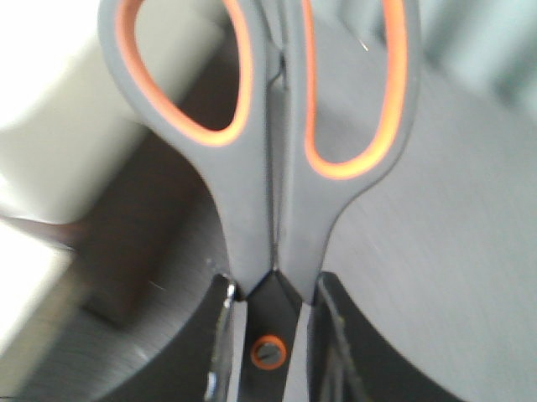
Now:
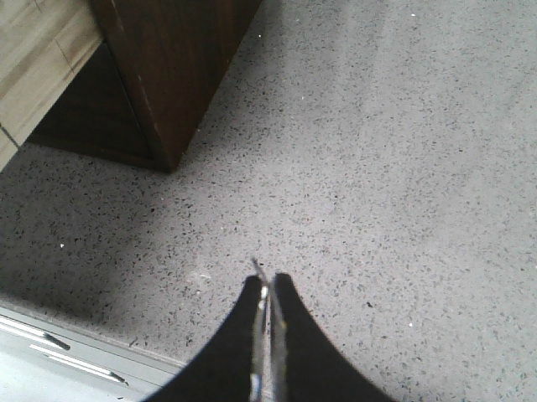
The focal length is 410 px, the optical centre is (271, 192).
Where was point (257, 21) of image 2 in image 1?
hidden
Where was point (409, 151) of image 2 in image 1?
hidden
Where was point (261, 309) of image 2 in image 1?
on the gripper
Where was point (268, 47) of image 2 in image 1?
hidden
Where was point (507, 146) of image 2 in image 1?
hidden
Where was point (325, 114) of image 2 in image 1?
hidden
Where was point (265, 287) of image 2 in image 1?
on the gripper
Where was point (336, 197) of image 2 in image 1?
hidden
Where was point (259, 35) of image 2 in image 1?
hidden
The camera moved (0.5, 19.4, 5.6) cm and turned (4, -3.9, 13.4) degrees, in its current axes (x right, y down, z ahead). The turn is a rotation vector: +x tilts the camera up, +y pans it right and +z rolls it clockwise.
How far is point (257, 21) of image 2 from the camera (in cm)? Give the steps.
Same point in image 1: hidden, so can't triangulate
Depth by eye: about 43.1 cm
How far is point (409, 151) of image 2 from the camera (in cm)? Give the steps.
Same point in image 1: hidden, so can't triangulate
Depth by eye: about 32.8 cm
